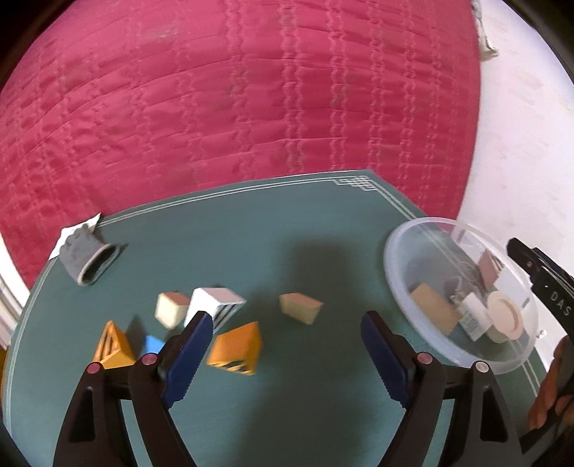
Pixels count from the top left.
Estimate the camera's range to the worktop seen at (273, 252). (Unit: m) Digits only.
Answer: 0.269
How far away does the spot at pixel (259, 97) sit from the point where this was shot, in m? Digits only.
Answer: 0.341
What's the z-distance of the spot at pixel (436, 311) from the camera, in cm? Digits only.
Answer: 17.4
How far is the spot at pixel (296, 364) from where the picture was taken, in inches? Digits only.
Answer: 6.4
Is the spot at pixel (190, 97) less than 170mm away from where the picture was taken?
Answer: no
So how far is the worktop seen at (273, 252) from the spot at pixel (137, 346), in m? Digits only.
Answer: 0.191
